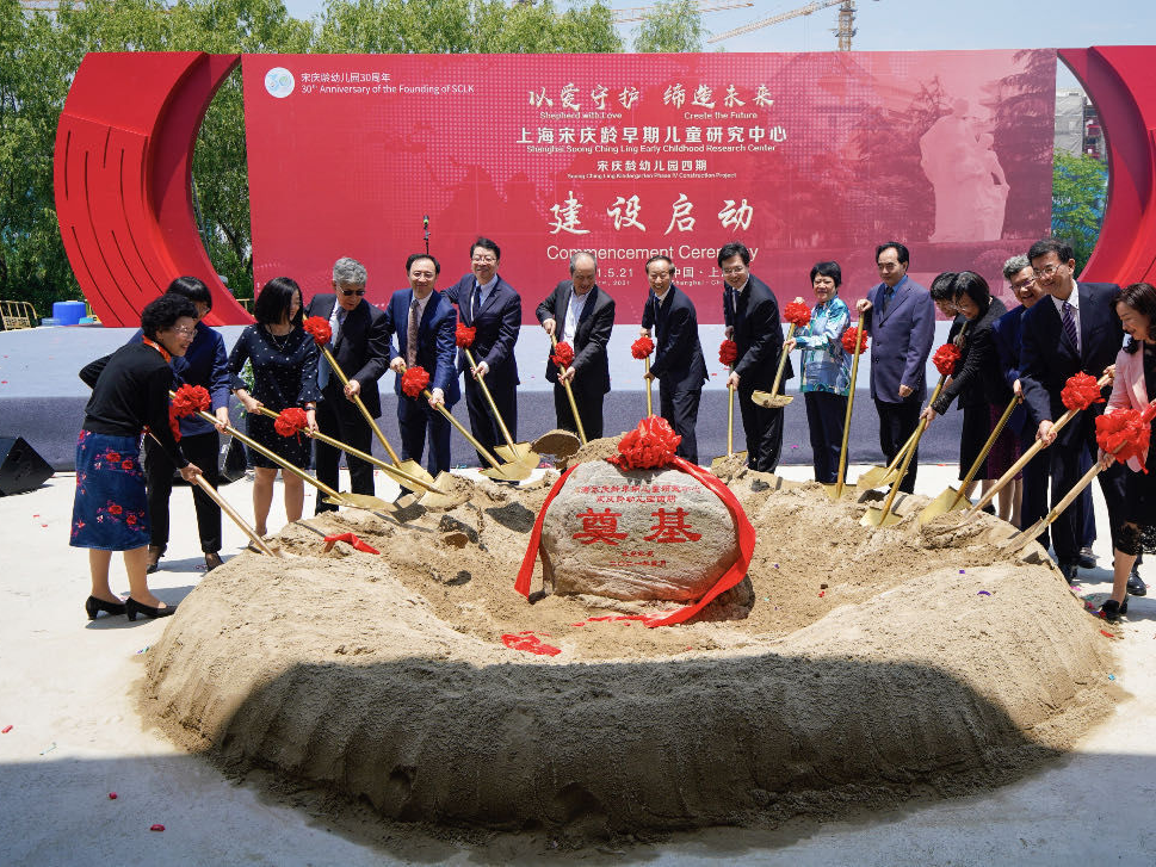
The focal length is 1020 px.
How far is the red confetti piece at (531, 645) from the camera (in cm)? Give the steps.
Endpoints: (500, 635), (560, 650)
Physical size ≈ 20.7 cm
Size in the image = √((560 - 500)² + (650 - 635)²) = 62 px
Depth = focal length · physical size / size in the image = 1020 · 20.7 / 62 = 340.5 cm
